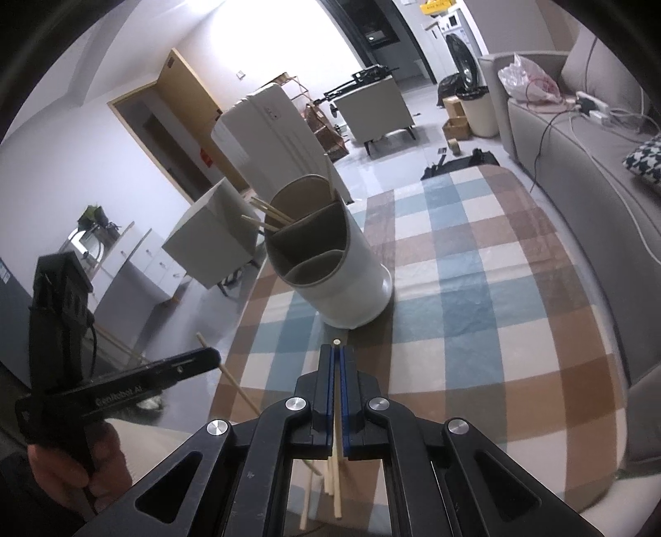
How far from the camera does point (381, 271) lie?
1.109ft

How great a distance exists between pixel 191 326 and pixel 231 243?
2.120ft

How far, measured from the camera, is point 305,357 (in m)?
0.35

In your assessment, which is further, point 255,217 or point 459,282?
point 255,217

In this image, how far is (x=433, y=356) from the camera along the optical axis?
264 mm

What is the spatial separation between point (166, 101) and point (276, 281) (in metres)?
3.45

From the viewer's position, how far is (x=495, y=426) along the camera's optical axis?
0.18 m

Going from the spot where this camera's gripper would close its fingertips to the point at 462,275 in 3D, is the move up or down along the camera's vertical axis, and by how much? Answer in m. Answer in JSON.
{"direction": "up", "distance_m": 0.052}

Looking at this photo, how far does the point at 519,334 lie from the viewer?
222 mm

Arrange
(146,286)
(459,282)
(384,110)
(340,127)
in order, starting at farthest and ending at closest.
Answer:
1. (340,127)
2. (146,286)
3. (384,110)
4. (459,282)

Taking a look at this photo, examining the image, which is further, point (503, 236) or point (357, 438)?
point (503, 236)

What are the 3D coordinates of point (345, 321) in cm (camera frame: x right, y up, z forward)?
(1.1, -4.4, 32.3)

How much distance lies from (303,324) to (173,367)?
261mm

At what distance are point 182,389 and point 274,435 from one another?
134.4cm

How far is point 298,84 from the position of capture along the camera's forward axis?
6.414ft

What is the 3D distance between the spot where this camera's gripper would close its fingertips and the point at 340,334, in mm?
222

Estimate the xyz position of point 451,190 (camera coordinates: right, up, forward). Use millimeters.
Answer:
(215, 183, 423)

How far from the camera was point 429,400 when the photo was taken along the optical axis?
0.23 metres

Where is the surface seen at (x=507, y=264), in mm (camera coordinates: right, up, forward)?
(222, 30, 278)

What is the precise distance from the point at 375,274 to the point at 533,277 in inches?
8.08

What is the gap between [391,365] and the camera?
283mm

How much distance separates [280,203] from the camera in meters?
0.31

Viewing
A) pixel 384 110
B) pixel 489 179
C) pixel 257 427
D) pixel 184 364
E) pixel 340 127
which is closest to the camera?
pixel 257 427

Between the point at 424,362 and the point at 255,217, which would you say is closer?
the point at 424,362

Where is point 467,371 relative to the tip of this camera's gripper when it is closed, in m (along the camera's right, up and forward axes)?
(0.136, -0.051, 0.103)

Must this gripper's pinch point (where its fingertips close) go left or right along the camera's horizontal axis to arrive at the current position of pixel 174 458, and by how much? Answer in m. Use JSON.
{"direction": "left", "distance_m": 0.048}

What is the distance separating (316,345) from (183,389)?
3.677ft
